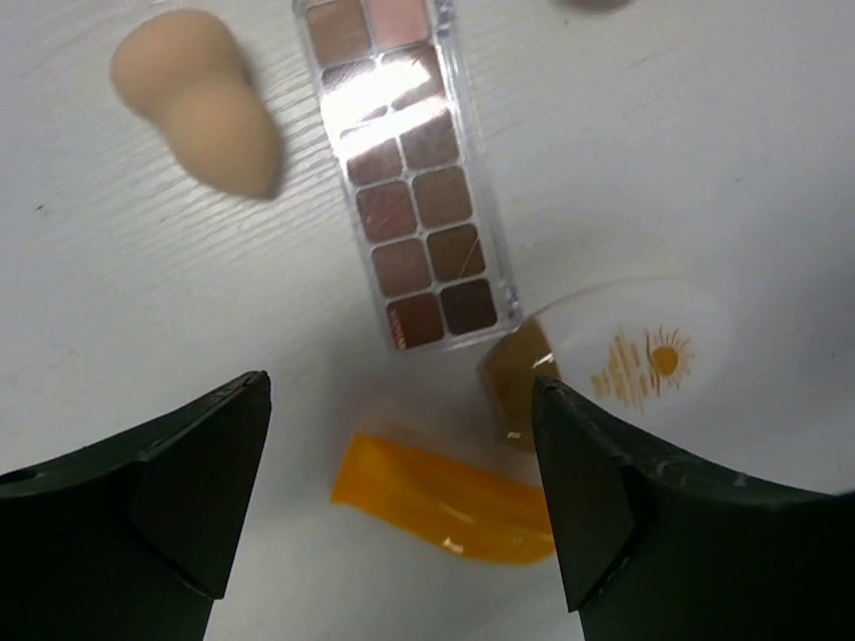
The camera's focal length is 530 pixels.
Distance the end effector must still advance to come level with the square glitter palette at (384, 59)? 4.2 inches
How far to the side of the end effector does the square glitter palette at (384, 59) lie? 0.3 inches left
